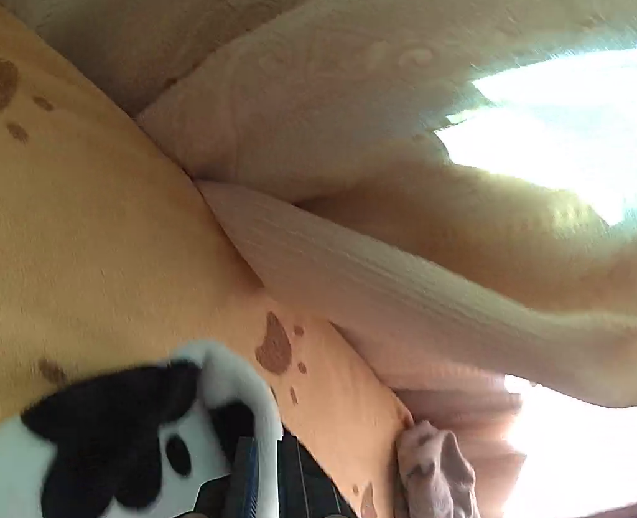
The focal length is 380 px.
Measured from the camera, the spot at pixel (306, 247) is 226 mm away.
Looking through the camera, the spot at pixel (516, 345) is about 186 mm away.
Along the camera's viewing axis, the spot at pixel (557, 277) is 204 mm out.
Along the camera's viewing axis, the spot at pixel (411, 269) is 212 mm out.
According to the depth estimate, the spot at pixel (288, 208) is 235 mm from the camera.
